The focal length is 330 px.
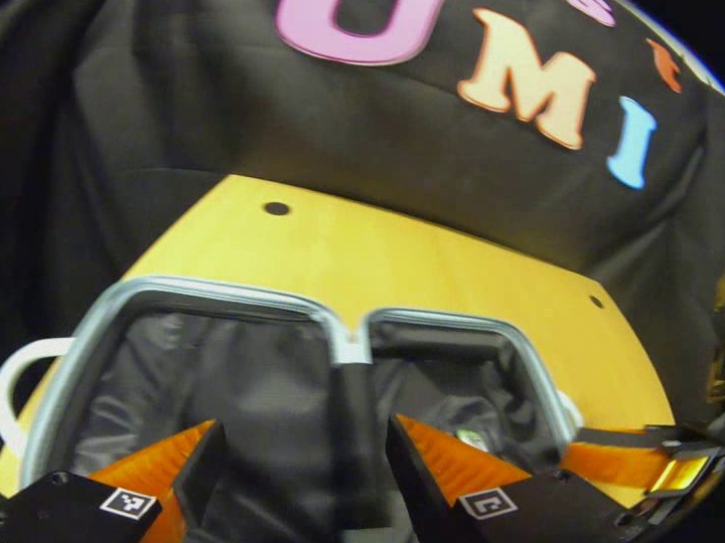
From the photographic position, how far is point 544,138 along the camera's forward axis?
0.569 m

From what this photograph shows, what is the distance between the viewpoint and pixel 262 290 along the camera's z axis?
0.287m

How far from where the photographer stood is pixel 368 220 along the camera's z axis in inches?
25.22

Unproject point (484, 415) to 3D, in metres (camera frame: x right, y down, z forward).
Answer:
(0.141, 0.174, 0.304)

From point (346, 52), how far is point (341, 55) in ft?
0.038

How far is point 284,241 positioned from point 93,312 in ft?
1.069

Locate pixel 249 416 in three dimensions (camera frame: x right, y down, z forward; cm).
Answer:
(-8.0, 12.1, 20.2)

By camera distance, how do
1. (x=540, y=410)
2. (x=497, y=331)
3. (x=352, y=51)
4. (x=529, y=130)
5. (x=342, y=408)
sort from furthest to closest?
(x=529, y=130) → (x=352, y=51) → (x=497, y=331) → (x=540, y=410) → (x=342, y=408)

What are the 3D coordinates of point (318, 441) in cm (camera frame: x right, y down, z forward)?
(-2.7, 13.8, 20.0)

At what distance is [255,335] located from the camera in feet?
0.873

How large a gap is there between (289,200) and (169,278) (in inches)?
15.91

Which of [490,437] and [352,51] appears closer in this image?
[490,437]

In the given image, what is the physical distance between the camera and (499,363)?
1.180 feet

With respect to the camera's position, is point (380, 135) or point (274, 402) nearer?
point (274, 402)

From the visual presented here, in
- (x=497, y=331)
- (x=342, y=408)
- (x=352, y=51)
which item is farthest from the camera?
(x=352, y=51)

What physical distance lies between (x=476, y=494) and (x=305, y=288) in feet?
1.219

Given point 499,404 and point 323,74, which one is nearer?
point 499,404

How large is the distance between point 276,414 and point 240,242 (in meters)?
0.328

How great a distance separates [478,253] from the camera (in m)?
0.672

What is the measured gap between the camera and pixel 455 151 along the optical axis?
0.602 metres

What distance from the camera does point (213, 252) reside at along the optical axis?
1.387 ft

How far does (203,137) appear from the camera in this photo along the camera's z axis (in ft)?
1.856

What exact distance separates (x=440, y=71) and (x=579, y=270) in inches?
28.18
